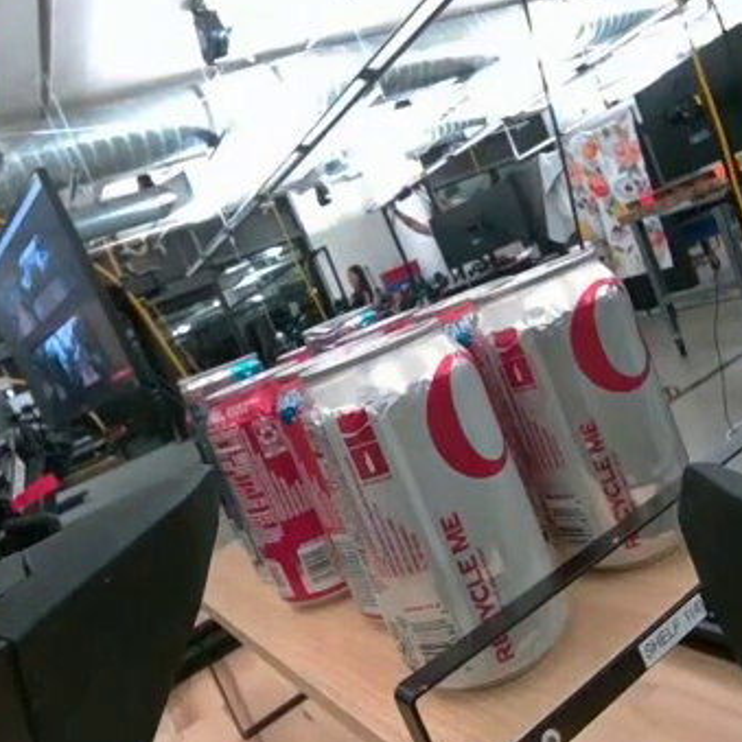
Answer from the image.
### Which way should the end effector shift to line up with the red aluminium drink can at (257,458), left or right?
left

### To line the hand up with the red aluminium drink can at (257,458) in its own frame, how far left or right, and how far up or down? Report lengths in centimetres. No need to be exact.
8 cm to the left; 11 cm down

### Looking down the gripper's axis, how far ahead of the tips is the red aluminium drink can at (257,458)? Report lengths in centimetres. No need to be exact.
23 cm

